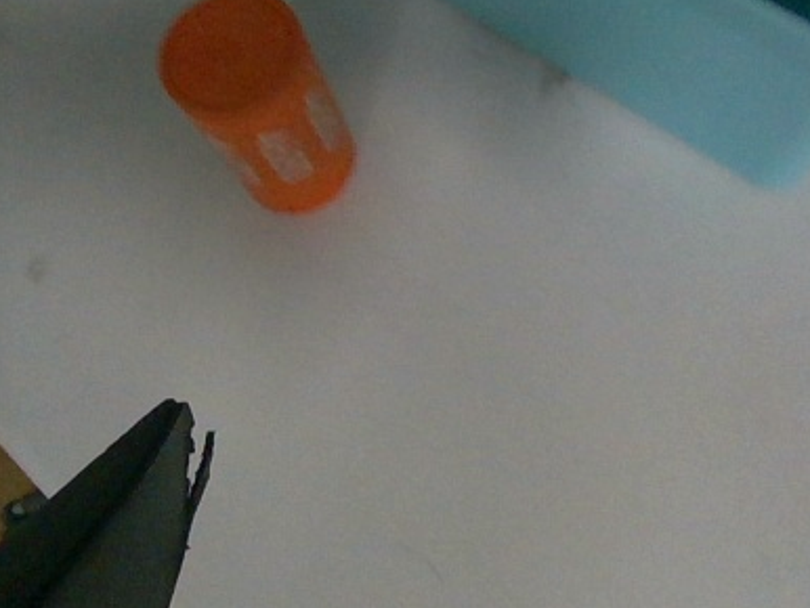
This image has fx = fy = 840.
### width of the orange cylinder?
0.039 m

